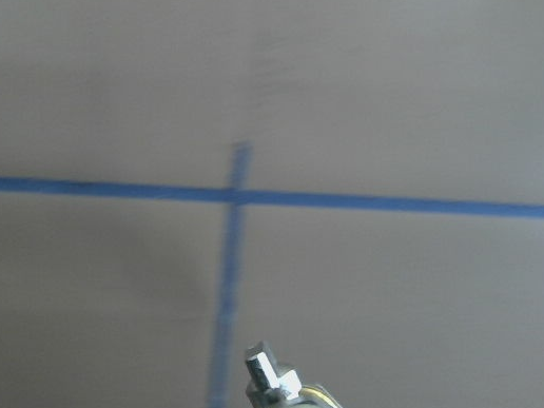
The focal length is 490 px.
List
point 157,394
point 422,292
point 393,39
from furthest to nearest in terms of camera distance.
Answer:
point 393,39 → point 422,292 → point 157,394

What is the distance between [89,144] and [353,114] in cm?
18.9

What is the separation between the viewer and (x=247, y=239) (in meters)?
0.340

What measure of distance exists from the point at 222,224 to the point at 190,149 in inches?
2.27

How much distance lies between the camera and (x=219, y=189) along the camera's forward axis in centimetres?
34.3

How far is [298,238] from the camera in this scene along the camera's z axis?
34.4cm

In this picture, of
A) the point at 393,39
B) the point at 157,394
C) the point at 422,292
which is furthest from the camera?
the point at 393,39

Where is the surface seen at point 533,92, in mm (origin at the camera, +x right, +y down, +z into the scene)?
(201, -86, 378)

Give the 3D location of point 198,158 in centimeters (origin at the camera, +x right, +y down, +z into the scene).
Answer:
(-5.1, -3.2, 34.6)

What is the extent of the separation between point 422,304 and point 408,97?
15.2 centimetres

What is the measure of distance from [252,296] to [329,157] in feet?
0.372

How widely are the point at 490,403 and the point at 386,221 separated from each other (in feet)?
0.481

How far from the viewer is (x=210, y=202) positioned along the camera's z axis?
0.342 metres

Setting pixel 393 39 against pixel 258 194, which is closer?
pixel 258 194

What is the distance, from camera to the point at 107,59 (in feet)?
1.148

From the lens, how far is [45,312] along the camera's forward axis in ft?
1.053

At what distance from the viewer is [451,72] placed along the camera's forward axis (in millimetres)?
374

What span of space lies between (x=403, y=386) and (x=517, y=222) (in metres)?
0.146

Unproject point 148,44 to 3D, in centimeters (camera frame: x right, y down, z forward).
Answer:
(-8.9, -11.4, 35.4)

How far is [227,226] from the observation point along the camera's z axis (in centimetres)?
34.0

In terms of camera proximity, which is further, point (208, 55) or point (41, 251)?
point (208, 55)

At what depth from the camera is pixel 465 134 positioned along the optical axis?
1.206 feet

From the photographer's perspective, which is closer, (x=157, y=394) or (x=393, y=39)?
(x=157, y=394)
